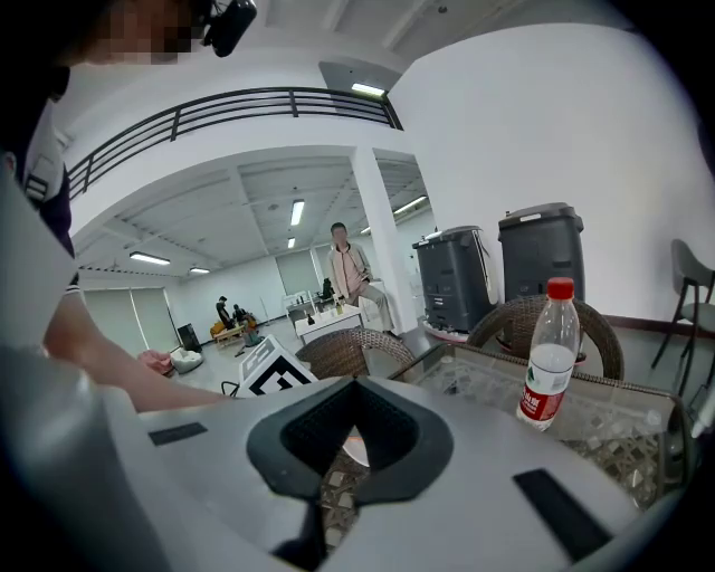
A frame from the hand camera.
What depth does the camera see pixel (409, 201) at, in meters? 4.35 m.
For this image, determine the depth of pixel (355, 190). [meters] 2.99 m.
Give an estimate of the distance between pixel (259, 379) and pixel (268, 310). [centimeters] 544 cm.
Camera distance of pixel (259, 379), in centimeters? 15 cm.
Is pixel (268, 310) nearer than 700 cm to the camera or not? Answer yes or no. Yes.
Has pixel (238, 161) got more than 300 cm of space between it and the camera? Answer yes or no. No.
